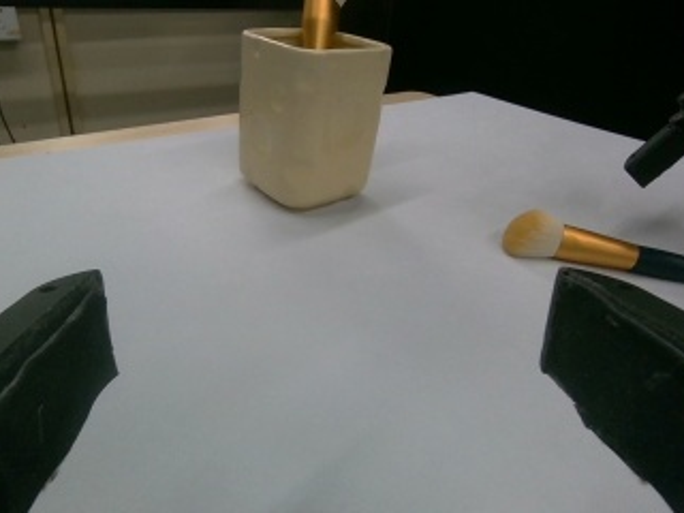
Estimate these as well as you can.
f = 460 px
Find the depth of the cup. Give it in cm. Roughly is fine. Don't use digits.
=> twenty-nine centimetres
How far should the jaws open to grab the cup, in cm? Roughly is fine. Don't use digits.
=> ten centimetres
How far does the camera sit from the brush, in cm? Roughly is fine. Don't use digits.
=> twenty-nine centimetres
